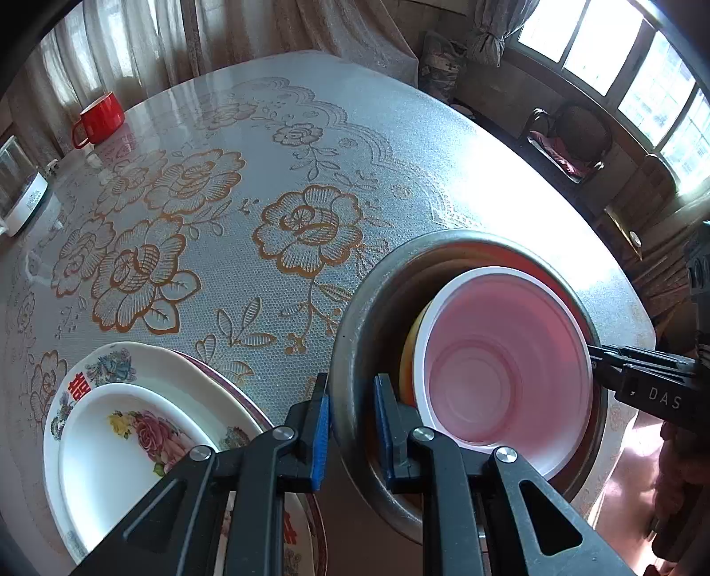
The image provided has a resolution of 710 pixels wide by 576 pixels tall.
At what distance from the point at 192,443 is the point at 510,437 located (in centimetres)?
18.4

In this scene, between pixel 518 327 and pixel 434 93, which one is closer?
pixel 518 327

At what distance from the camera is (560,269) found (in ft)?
0.708

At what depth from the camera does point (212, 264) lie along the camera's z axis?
183mm

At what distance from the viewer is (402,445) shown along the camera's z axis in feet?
0.247

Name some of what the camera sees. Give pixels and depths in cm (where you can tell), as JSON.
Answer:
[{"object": "steel bowl", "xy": [355, 319], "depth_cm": 11.7}, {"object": "worktop", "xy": [400, 146], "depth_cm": 26.2}, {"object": "pink bowl", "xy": [502, 359], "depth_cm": 15.4}, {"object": "red mug", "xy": [100, 116]}]

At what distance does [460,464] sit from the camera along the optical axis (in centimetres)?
6.3

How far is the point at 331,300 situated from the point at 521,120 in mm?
2385

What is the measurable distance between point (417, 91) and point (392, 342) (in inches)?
18.28

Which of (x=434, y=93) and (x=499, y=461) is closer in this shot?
(x=499, y=461)

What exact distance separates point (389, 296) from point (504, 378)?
0.097 meters

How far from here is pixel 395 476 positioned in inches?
2.62

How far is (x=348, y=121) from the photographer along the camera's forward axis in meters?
0.278

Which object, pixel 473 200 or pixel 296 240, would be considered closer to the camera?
pixel 296 240

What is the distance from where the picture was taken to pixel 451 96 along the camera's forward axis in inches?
68.72

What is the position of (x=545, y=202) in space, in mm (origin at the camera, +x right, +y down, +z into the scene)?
(240, -134, 259)

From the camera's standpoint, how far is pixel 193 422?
0.105m

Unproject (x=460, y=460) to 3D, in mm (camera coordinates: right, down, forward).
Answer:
(31, 43, 65)
